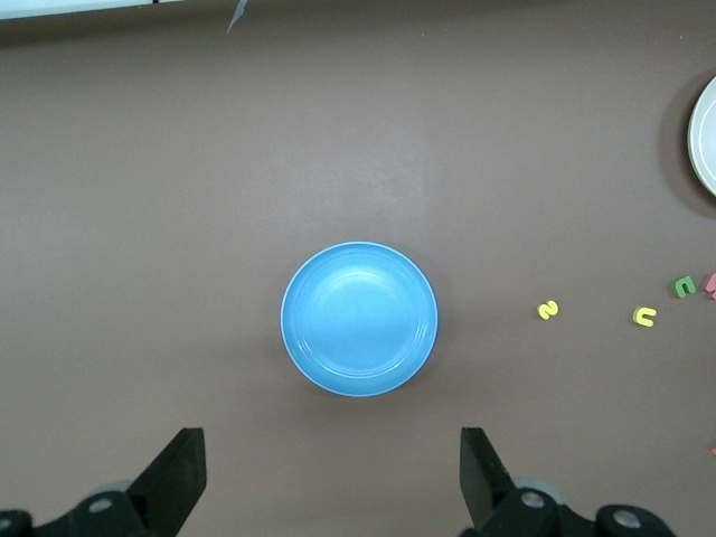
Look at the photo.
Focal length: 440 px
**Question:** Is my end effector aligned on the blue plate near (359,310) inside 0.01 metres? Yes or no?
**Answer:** No

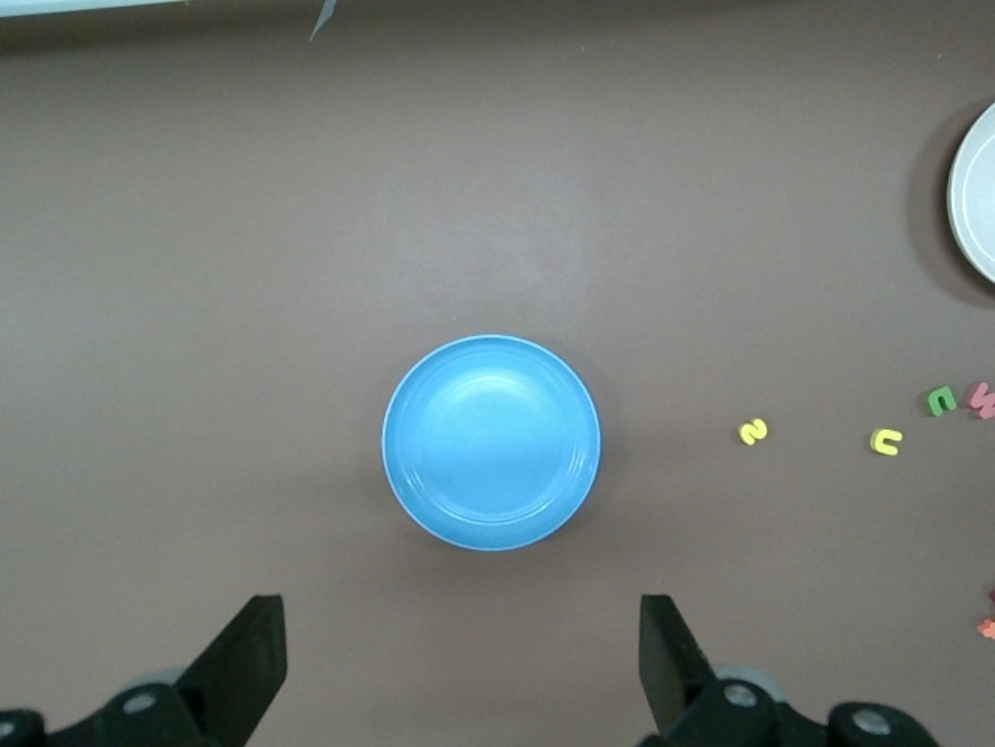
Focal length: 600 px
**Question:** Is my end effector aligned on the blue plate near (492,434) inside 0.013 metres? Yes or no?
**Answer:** No

